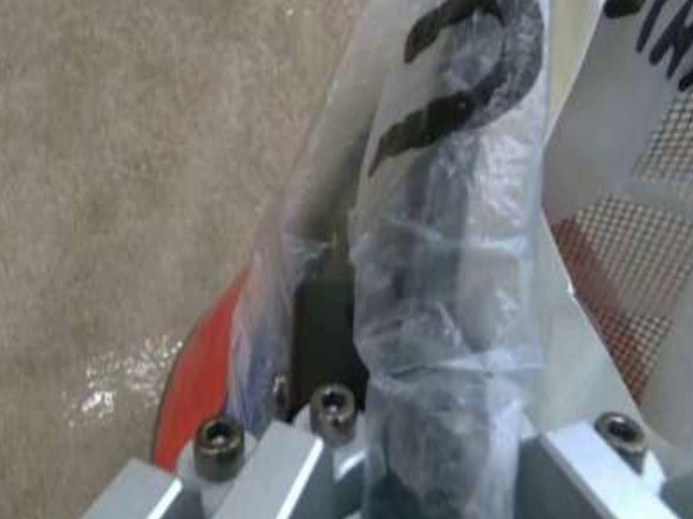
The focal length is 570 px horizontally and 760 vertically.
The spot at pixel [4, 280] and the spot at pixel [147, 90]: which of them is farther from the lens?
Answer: the spot at pixel [147, 90]
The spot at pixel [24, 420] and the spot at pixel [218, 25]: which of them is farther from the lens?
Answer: the spot at pixel [218, 25]
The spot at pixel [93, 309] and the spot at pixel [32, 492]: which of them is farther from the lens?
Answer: the spot at pixel [93, 309]
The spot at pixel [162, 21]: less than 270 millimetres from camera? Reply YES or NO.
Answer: NO
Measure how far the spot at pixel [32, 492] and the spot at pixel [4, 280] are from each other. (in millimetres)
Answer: 122 millimetres
